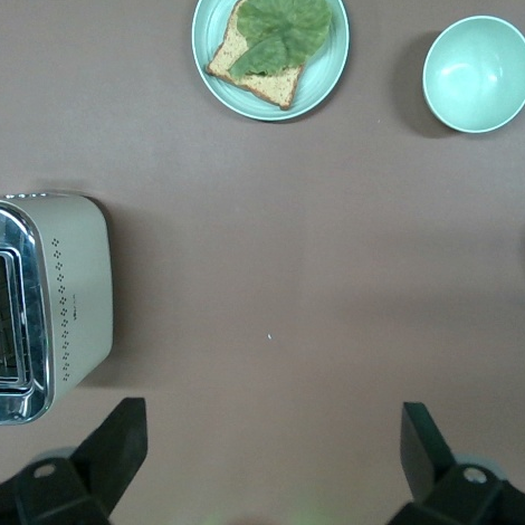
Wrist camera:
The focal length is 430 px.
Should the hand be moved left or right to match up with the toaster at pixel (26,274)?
left
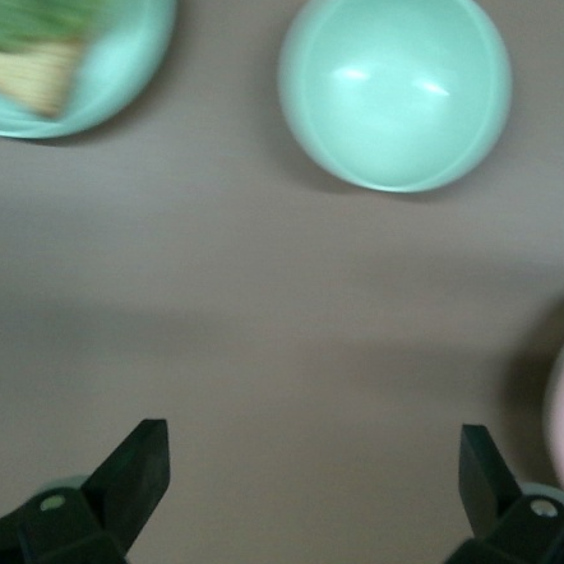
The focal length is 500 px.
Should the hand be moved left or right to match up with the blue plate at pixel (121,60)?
left
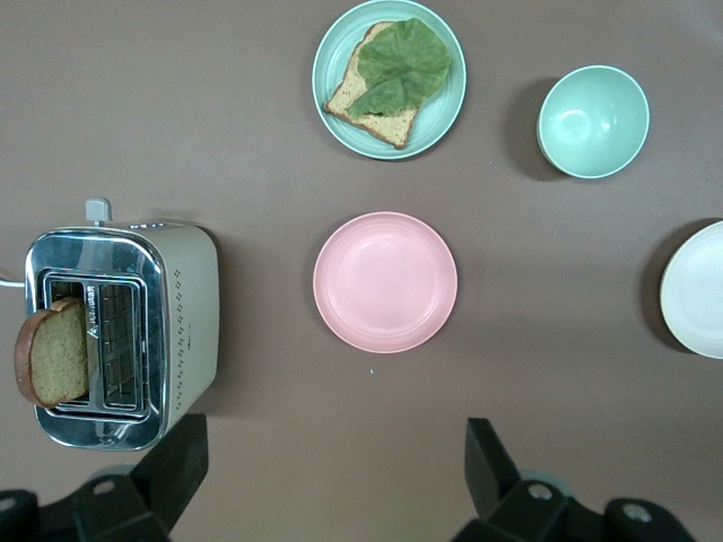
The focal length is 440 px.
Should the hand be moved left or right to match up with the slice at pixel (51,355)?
left
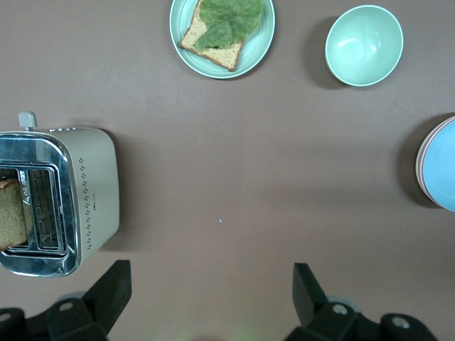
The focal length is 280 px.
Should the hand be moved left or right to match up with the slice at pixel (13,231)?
left
